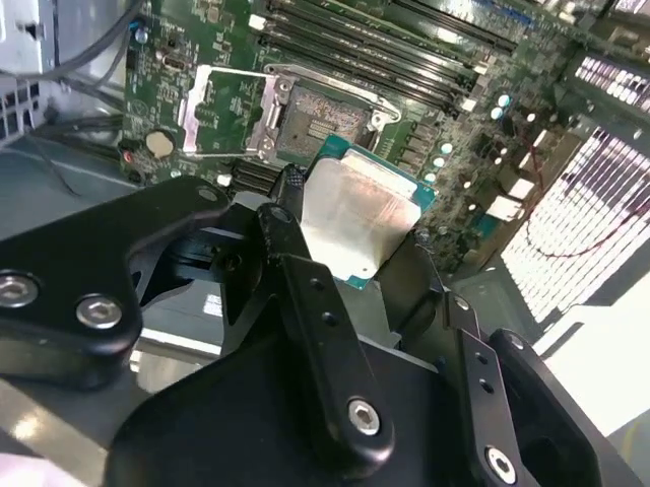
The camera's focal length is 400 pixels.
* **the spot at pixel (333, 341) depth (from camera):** 2.9 in
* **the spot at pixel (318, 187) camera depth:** 5.5 in
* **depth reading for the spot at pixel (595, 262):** 9.0 in
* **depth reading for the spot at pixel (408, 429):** 2.8 in
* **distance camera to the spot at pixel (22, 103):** 11.0 in
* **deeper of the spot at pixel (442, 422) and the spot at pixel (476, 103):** The spot at pixel (476, 103)
